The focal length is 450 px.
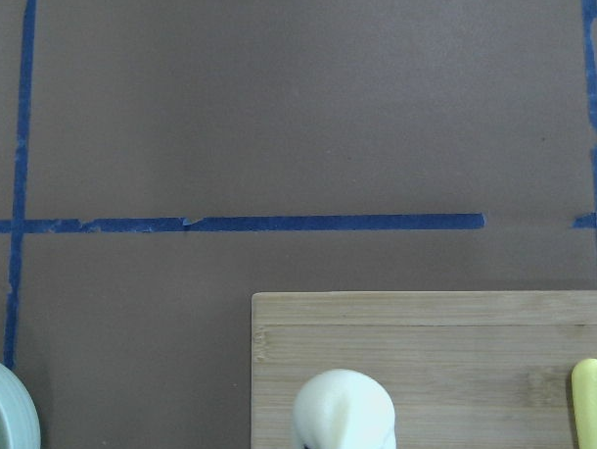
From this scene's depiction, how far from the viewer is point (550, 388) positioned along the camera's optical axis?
26.0 cm

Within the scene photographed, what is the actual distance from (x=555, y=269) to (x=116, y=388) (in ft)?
0.980

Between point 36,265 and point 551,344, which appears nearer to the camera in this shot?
point 551,344

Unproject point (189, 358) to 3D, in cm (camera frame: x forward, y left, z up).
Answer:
(30.6, 7.4, -9.0)

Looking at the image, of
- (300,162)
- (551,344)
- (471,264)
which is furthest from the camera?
(300,162)

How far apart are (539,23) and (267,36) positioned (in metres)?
0.185

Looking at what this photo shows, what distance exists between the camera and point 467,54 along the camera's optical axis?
0.998 feet

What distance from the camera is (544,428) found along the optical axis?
0.847ft

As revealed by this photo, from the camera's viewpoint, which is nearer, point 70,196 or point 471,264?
point 471,264

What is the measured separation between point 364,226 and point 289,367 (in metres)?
0.102

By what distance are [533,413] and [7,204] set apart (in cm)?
37.9

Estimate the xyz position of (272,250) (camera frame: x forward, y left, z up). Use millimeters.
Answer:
(307, 18, -18)

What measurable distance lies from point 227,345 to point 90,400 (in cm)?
10.4

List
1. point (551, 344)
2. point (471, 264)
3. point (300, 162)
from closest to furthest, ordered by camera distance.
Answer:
point (551, 344)
point (471, 264)
point (300, 162)

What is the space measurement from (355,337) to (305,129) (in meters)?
0.142

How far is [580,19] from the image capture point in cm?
29.7

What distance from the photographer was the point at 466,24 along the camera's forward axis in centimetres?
30.6

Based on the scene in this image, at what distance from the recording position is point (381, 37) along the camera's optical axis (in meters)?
0.313

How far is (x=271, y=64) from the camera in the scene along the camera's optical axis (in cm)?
32.1

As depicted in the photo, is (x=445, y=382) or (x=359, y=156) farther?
(x=359, y=156)

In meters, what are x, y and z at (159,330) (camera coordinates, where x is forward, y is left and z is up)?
(0.311, 0.095, -0.073)

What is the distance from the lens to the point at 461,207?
0.294 m

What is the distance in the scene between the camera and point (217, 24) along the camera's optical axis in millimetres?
329
